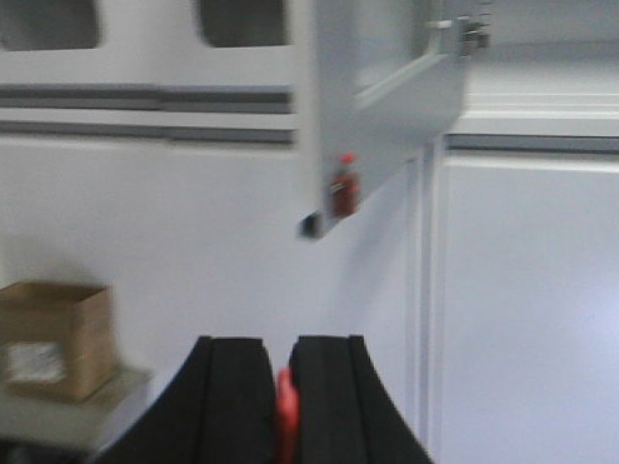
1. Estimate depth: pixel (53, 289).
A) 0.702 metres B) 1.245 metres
B
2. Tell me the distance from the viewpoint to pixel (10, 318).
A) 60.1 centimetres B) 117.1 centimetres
B
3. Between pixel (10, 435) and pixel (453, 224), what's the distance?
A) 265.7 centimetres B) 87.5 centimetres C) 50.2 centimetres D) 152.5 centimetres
B
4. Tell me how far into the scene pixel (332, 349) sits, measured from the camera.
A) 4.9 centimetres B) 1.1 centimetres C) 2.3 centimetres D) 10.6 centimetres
D
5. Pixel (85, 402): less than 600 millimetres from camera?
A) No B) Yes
A
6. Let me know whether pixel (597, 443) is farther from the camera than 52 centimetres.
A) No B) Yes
B
